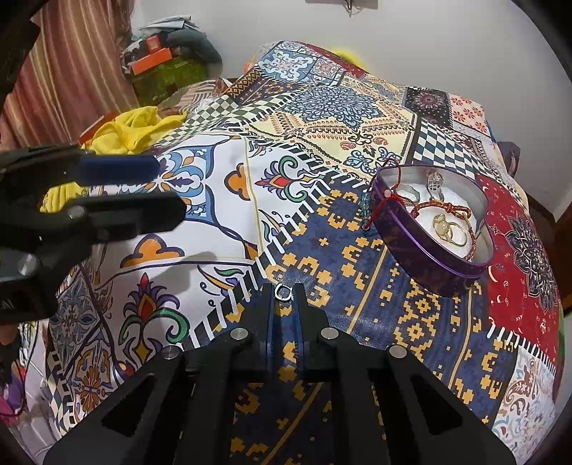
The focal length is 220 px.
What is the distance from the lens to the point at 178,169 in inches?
6.19

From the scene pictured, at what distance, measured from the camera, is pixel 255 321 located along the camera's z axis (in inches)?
3.43

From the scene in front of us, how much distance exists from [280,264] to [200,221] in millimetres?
57

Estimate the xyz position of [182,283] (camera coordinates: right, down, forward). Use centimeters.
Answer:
(-4.9, 2.3, 10.2)

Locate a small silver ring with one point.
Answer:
[283,292]

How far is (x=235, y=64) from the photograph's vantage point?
1.230 meters

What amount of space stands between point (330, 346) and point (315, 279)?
0.060 m

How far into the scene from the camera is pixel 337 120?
0.713 ft

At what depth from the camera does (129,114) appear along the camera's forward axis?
1.527 ft

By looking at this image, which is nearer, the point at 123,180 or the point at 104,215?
the point at 104,215

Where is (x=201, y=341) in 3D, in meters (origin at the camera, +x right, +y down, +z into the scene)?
(-0.037, 0.050, 0.093)

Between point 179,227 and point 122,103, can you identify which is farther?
point 122,103

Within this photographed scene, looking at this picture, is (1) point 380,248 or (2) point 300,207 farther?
(2) point 300,207

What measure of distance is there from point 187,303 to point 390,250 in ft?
0.414

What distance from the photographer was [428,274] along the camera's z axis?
0.351 feet

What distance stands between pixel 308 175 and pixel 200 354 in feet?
0.529

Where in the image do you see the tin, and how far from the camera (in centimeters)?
(429,250), 10.2 centimeters

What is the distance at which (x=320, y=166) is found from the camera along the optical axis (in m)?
0.191

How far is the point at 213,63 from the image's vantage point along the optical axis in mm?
1246
